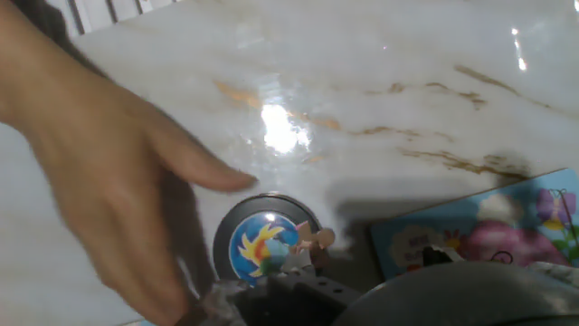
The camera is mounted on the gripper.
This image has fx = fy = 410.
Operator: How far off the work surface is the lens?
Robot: 29.3 centimeters
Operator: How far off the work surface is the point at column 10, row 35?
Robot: 8.3 centimeters
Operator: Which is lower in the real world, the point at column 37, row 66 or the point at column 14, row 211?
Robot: The point at column 14, row 211
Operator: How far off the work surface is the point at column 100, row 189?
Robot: 7.6 centimeters
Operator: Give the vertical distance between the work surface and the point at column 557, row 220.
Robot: 0.0 centimeters
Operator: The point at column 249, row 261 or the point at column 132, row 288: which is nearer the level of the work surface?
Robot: The point at column 249, row 261
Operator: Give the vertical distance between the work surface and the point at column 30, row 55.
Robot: 8.0 centimeters
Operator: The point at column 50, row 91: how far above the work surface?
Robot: 8.0 centimeters
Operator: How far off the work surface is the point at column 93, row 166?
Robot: 7.7 centimeters
